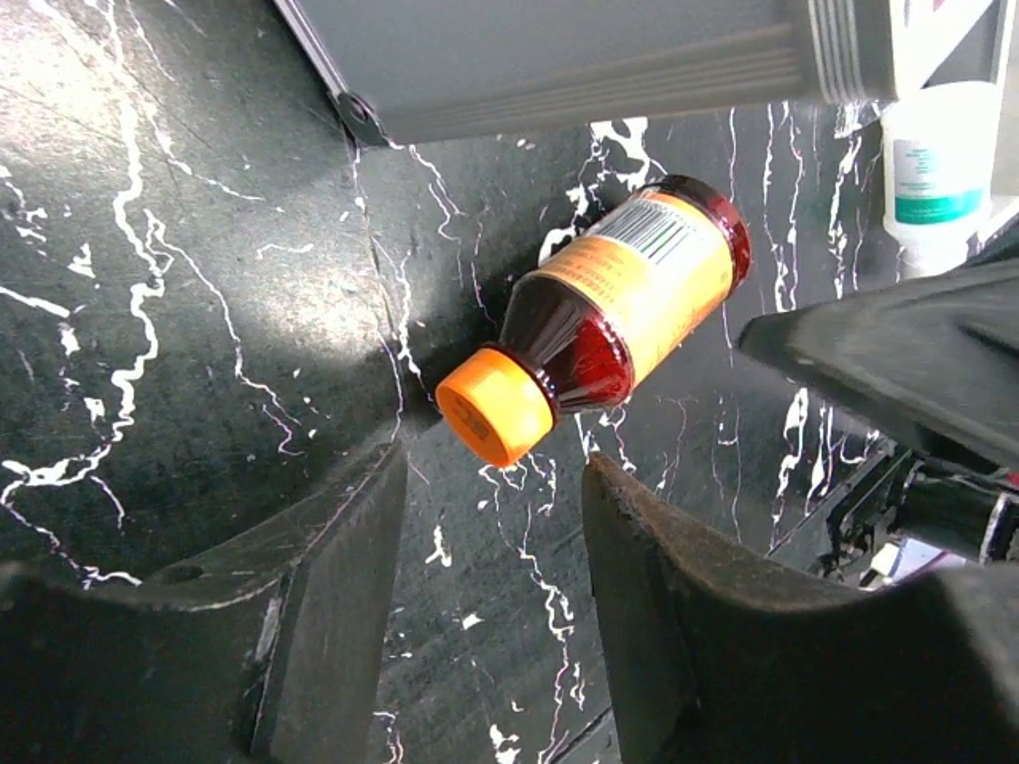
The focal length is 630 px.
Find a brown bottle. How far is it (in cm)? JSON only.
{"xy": [613, 319], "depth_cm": 15.7}
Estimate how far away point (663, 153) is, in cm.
21.7
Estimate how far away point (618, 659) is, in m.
0.102
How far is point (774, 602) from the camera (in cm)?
6.2
